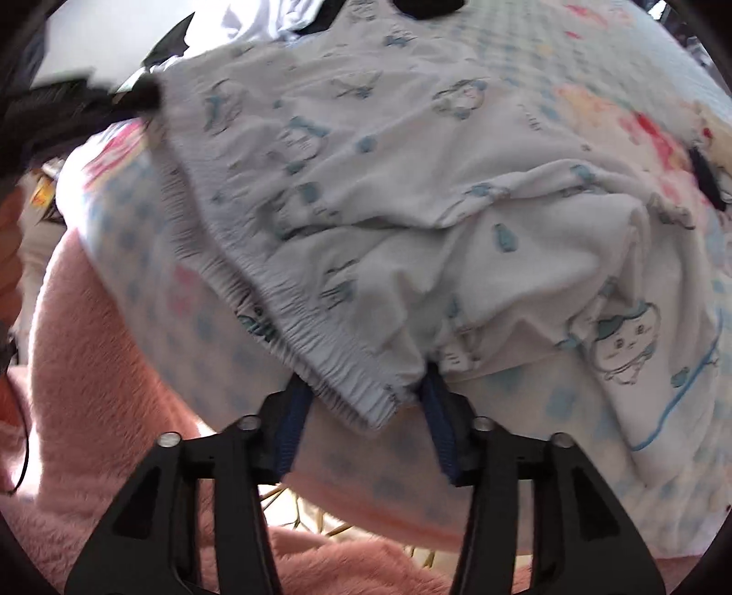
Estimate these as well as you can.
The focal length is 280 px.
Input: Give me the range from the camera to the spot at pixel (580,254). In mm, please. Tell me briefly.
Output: Close to 84mm.
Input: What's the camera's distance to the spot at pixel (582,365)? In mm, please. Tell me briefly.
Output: Its depth is about 91mm.
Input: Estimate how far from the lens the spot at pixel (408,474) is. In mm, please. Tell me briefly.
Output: The depth is 102mm.
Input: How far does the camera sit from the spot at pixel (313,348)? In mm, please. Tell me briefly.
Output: That's 100mm.
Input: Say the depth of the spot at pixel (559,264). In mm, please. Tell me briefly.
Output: Somewhere near 88mm.
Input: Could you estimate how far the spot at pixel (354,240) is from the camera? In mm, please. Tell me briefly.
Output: It's 116mm away.
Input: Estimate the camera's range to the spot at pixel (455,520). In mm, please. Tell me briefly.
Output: Roughly 91mm.
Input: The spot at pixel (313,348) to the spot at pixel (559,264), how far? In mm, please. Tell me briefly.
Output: About 98mm, straight-line.
